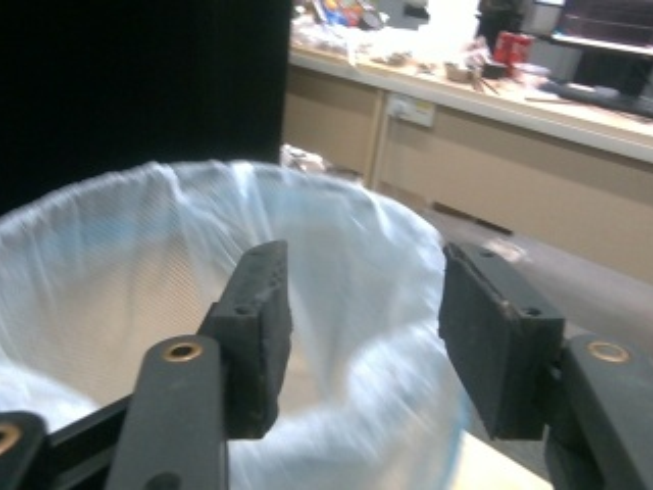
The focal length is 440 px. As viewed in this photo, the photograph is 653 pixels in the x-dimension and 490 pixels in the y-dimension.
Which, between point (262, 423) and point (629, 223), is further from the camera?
point (629, 223)

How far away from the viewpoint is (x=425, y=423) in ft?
0.517

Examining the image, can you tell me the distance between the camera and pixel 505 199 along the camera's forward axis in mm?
1451

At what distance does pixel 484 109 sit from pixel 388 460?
1384 millimetres

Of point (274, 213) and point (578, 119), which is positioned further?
point (578, 119)

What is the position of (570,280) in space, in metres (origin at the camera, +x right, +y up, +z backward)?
(1.021, -0.149, -1.848)

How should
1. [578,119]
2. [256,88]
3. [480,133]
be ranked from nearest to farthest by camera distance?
[256,88], [578,119], [480,133]

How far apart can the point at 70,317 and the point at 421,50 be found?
63.34 inches

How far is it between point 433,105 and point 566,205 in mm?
517

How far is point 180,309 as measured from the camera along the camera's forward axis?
317 millimetres

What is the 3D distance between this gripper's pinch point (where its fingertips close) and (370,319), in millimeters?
181

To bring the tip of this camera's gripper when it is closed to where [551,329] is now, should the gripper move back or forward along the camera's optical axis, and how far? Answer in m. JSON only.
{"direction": "back", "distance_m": 0.041}

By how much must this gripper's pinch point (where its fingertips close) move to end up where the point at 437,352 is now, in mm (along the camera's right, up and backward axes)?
(36, -34, -64)

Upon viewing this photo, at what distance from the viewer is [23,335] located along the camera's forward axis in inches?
9.05

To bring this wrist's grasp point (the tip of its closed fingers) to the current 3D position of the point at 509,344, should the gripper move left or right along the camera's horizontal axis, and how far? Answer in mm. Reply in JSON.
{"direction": "right", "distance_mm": 22}

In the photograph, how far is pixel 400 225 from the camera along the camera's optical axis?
0.877ft

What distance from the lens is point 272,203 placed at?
31.7cm

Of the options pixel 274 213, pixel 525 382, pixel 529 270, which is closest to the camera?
pixel 525 382

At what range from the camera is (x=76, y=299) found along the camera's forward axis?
0.879 ft

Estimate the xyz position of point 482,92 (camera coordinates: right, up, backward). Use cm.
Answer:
(47.7, 46.4, -135.0)

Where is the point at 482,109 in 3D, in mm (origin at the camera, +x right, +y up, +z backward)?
(480, 417, -1359)

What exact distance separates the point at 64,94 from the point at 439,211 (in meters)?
1.828

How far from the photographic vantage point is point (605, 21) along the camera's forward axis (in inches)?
55.70

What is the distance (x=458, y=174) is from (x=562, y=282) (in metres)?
0.735

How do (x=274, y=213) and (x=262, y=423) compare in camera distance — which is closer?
(x=262, y=423)

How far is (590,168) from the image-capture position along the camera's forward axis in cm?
126.6

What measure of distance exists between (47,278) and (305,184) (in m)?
0.168
